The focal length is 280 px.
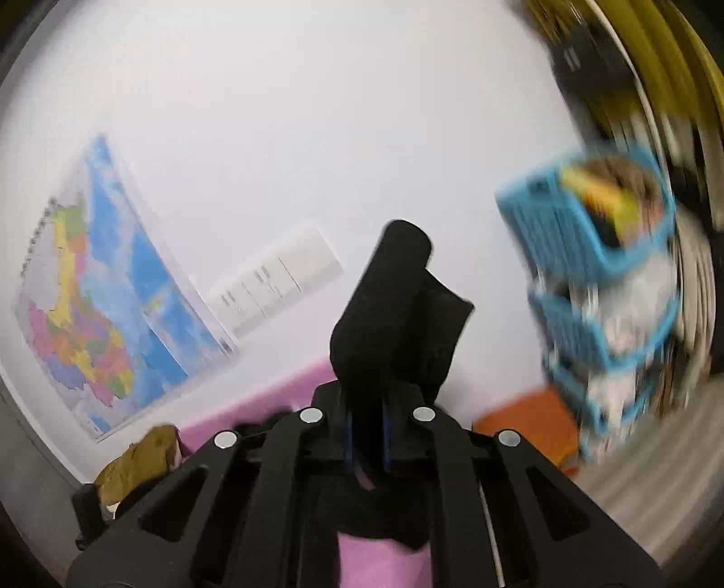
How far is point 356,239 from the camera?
49.2 centimetres

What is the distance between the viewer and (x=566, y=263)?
38.5 centimetres

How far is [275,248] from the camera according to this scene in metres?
0.476

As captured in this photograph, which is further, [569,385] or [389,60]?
[569,385]

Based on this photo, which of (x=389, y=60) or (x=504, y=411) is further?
(x=504, y=411)

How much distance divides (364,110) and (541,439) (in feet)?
2.754

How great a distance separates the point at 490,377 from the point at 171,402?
2.657 ft

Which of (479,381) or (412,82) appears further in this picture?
(479,381)

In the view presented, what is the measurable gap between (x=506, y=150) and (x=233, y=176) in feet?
1.798

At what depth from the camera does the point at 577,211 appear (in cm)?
29.4

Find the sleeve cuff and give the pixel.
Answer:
(389, 308)

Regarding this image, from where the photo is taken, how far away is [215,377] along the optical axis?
53.9 cm

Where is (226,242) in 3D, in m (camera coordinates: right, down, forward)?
(-0.248, -0.103, 0.466)

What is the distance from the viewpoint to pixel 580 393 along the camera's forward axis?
0.478 m

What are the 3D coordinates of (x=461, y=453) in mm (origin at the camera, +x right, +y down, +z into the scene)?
(26, 40, 60)

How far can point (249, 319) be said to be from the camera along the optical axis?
50.8 centimetres

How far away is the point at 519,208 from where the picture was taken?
436mm

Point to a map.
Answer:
(104, 294)

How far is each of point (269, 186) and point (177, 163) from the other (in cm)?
20.8

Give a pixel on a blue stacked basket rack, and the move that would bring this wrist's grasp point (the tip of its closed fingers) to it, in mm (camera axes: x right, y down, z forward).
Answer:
(588, 235), offset (326, -127, 166)
